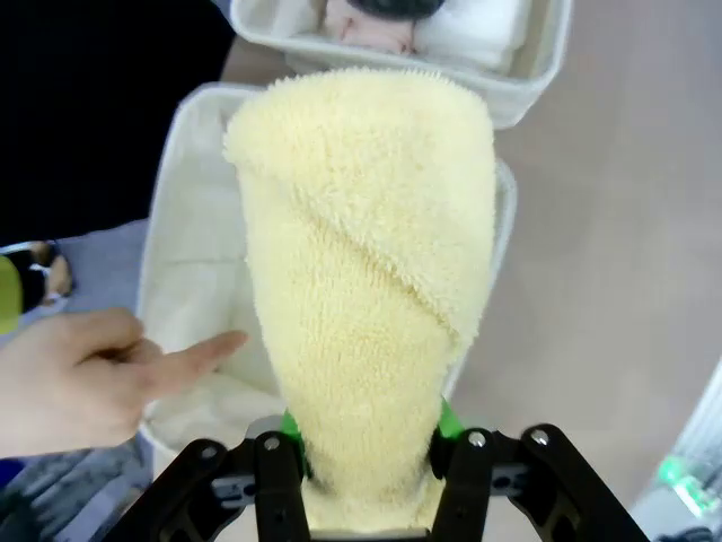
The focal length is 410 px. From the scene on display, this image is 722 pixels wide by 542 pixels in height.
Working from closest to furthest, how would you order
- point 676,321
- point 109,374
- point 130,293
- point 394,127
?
point 394,127 < point 109,374 < point 676,321 < point 130,293

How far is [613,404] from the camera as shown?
0.34m

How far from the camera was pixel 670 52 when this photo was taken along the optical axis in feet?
0.88

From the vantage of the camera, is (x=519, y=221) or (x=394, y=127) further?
(x=519, y=221)

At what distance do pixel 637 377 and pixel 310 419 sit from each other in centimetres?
37.1

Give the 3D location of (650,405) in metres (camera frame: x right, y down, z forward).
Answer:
(0.301, 0.133, 0.334)

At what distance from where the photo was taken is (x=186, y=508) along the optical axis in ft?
0.26

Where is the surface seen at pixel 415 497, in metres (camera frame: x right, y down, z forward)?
(0.019, 0.076, 0.127)

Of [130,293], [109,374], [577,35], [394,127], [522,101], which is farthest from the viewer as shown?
[130,293]

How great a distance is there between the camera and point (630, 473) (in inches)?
13.79

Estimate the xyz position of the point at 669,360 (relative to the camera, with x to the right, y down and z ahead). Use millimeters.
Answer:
(311, 84, 323)

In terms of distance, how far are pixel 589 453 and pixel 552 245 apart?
226 millimetres

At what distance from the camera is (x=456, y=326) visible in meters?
0.10

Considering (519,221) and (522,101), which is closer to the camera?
(522,101)

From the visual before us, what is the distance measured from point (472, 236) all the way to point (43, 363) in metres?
0.18

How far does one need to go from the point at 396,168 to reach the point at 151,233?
21.9 centimetres

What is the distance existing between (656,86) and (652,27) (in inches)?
2.55

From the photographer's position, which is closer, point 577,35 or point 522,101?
point 522,101

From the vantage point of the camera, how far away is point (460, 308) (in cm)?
9.9

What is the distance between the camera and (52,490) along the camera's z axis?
1.02 meters

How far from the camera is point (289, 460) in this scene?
0.309 feet

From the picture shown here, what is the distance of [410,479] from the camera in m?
0.12

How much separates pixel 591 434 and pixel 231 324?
381 mm
